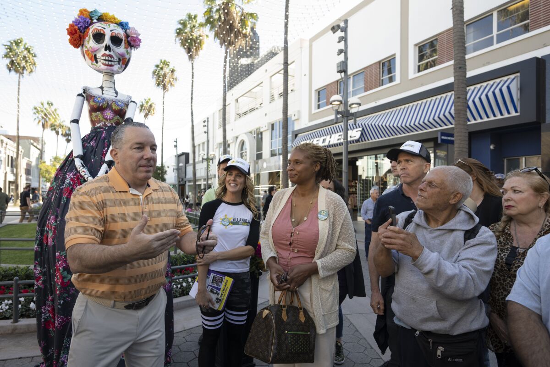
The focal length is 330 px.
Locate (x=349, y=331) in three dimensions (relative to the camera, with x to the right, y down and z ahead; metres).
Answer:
(0.94, 1.86, 4.19)

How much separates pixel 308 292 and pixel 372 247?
0.63m

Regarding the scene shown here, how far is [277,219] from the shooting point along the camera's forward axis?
2.67 m

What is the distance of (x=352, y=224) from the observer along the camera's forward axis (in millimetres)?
2674

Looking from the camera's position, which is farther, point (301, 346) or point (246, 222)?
point (246, 222)

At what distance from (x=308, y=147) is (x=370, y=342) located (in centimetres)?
260

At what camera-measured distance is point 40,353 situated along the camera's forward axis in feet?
10.9

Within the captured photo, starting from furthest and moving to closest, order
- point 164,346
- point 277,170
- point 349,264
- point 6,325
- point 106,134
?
1. point 277,170
2. point 6,325
3. point 106,134
4. point 349,264
5. point 164,346

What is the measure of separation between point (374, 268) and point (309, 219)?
25.6 inches

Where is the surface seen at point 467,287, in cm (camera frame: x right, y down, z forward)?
(104, 56, 179)

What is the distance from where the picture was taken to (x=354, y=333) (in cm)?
414

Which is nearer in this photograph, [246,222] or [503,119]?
[246,222]

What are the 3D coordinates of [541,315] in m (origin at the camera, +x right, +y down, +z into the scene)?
(1.13, 0.56, 1.41)

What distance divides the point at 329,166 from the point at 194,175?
27.9m

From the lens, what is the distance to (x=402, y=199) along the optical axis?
2953 millimetres

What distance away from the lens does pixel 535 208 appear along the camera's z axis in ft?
7.77

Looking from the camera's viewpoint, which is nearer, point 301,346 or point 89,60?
point 301,346

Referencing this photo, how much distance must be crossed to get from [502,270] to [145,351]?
2.39m

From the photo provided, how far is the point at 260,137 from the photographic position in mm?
28312

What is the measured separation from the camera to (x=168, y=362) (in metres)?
2.77

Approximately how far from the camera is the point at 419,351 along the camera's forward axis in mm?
2055

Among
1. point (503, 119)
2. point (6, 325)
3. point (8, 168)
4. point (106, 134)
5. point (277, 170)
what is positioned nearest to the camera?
point (106, 134)

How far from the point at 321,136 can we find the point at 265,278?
46.5 feet
